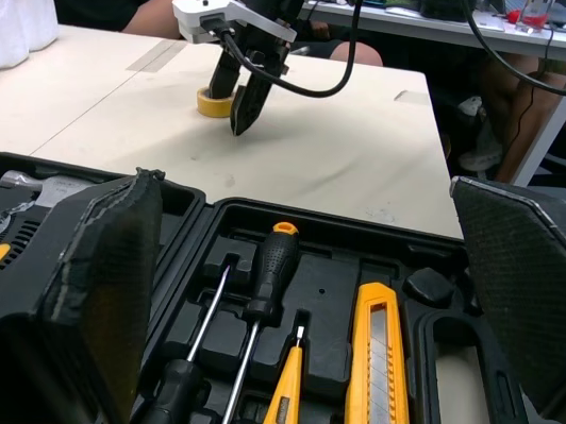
Which sits in front relative to the camera, point (x=264, y=5) or point (x=218, y=77)? -> Comparing how far point (x=264, y=5) and point (x=218, y=77) are from the camera, the nearer is point (x=264, y=5).
Say the depth of point (x=278, y=284). -> Point (x=278, y=284) is at a depth of 25.4 centimeters.
So how far is point (x=264, y=5) from point (x=278, y=284)? -> Measured in 3D, the distance from point (x=264, y=5) to point (x=278, y=284) is 25.8 centimeters.
